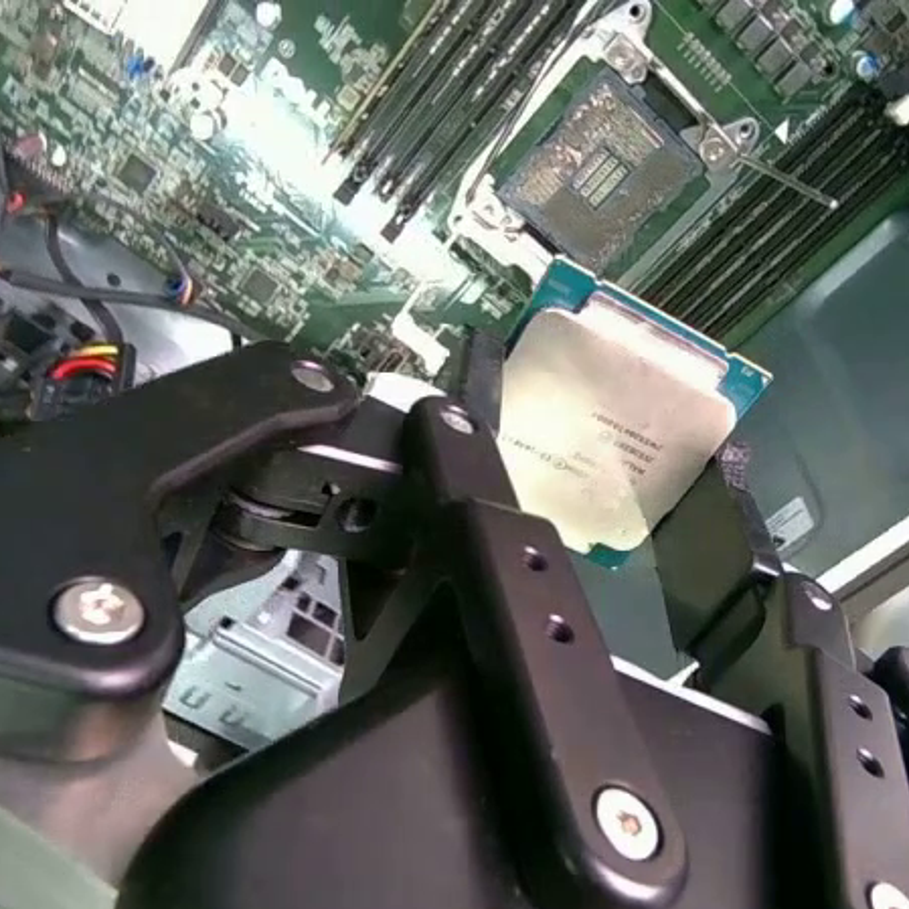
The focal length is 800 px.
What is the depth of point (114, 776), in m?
0.061
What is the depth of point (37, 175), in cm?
29.6
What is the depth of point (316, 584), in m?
0.362
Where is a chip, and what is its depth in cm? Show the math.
Pixel: (624, 416)
Edges: (503, 364), (696, 475)
Span in the image = √((696 - 503)² + (475 - 364)²) = 223 px
True span ≈ 4.2 cm
Depth = focal length × true span / span in the image = 800 × 4.2 / 223 = 15.1 cm
